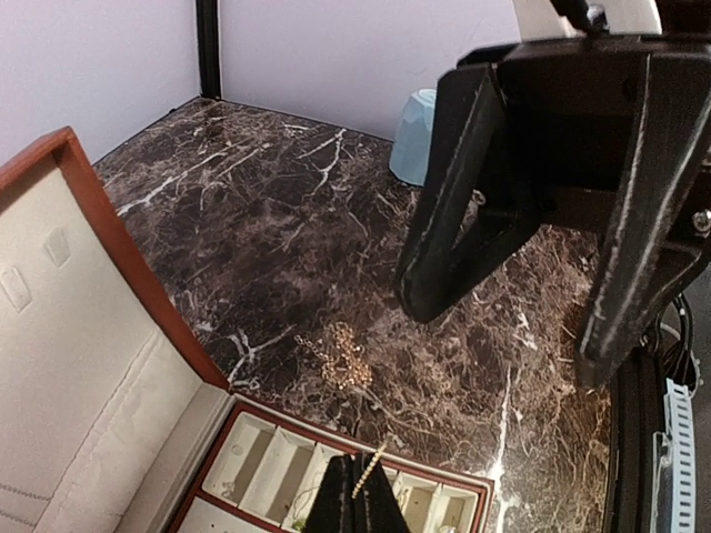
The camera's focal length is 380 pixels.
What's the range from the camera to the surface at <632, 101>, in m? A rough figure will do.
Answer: 0.08 m
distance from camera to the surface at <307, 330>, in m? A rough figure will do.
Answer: 0.32 m
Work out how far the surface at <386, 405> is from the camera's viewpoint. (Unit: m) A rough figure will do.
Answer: 0.28 m
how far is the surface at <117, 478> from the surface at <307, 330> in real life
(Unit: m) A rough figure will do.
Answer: 0.20 m
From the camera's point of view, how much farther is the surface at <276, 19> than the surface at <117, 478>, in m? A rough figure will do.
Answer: 0.40 m
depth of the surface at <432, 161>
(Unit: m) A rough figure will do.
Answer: 0.10 m
